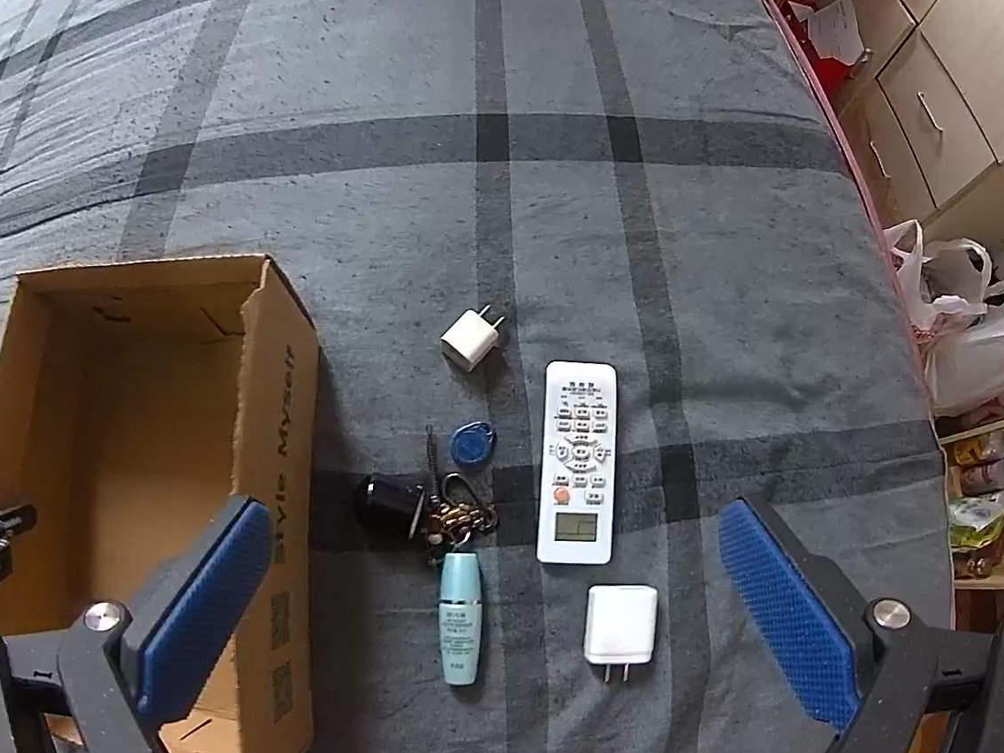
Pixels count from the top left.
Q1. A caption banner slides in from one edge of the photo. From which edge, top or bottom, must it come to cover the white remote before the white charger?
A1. Top

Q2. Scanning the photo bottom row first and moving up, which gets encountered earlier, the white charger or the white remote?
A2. The white charger

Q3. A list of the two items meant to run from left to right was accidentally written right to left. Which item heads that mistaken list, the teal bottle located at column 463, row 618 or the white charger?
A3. The white charger

